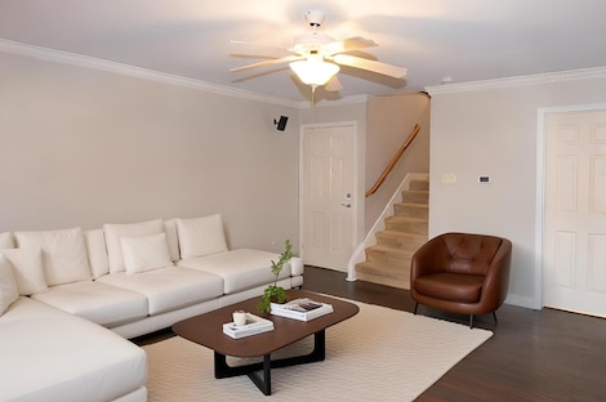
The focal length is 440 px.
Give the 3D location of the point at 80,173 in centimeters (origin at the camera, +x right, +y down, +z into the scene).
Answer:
(-206, -26, 429)

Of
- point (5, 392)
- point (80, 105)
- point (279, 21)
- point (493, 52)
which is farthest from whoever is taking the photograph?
point (80, 105)

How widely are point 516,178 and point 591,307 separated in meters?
1.47

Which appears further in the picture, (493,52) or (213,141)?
(213,141)

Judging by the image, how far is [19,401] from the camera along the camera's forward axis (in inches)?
84.1

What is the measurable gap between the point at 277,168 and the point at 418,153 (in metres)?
2.27

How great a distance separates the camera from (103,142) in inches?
174

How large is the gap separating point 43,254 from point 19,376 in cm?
178

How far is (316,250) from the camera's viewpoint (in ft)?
21.2

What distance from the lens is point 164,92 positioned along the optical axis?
4.85m

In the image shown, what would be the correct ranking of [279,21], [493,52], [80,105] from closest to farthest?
[279,21] < [493,52] < [80,105]

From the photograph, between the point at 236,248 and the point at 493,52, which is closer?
the point at 493,52

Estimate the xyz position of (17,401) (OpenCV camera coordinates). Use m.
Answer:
(-1.28, 0.90, 2.13)

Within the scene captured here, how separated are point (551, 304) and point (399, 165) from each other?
2.86 m

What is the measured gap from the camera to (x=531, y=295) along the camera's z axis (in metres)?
4.48

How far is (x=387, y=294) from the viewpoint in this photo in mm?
5090

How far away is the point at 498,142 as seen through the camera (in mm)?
4628

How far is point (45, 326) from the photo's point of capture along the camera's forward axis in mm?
2835

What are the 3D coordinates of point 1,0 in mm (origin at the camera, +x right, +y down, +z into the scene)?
(-1838, -1235, 2827)

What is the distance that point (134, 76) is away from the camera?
4581 millimetres

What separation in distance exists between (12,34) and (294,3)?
237 cm

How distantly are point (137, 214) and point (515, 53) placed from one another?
3933 millimetres
